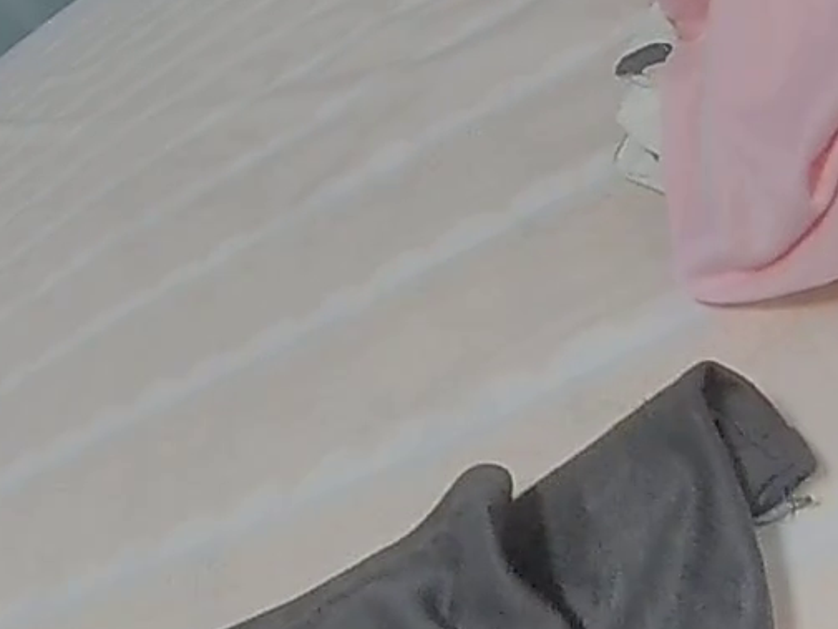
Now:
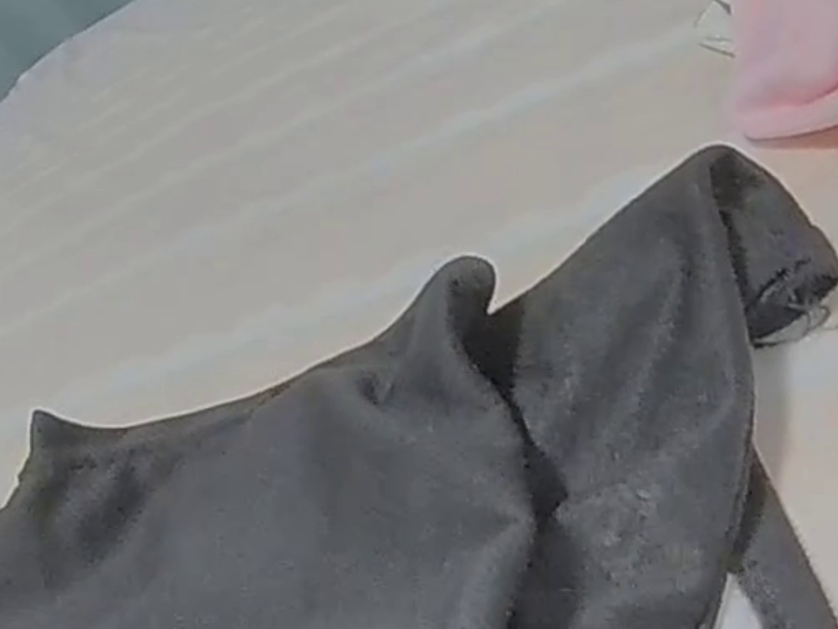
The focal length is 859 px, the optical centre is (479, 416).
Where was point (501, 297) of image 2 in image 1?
[517, 494]
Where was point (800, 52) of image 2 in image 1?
[742, 232]
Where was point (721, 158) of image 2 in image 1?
[707, 375]
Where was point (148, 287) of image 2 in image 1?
[122, 457]
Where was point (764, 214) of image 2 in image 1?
[750, 421]
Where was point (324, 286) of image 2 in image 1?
[319, 460]
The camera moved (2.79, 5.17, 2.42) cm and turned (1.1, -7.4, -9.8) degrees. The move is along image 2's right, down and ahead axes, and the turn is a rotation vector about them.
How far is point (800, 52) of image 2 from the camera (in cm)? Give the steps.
Same point in image 1: (742, 232)
Lens distortion: too large to triangulate
Estimated depth ≈ 17.2 cm
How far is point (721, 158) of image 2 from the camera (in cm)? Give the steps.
Same point in image 1: (707, 375)
Lens distortion: too large to triangulate
Estimated depth ≈ 15.1 cm
